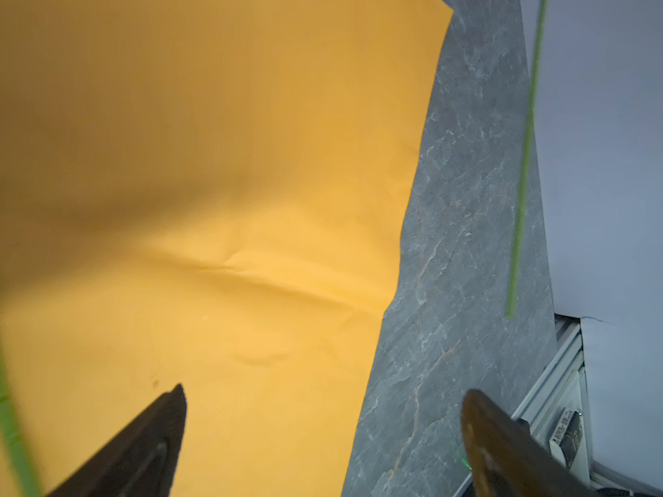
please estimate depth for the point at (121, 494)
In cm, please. 6.7 cm
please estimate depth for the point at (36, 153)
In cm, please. 12.7 cm
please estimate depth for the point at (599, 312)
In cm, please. 49.8 cm
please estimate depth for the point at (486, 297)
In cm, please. 35.5 cm
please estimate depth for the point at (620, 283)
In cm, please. 46.5 cm
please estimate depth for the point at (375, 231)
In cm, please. 25.0 cm
